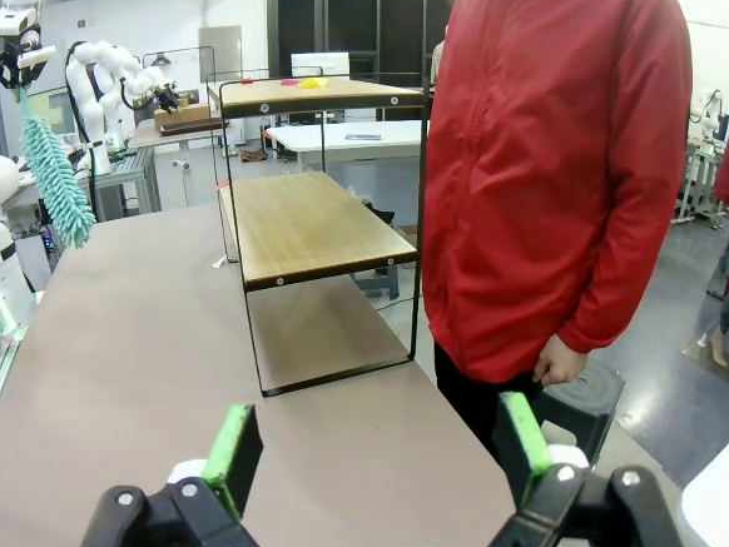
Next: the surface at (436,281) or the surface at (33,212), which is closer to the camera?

The surface at (436,281)

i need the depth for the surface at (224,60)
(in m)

5.85 m

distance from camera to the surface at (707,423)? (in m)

1.30 m

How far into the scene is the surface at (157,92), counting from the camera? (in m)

2.24 m

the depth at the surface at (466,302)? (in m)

0.63 m

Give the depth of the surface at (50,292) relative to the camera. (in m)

0.76 m

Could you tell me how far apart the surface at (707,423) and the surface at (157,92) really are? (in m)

3.10 m

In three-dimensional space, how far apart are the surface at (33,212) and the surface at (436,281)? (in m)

2.63 m

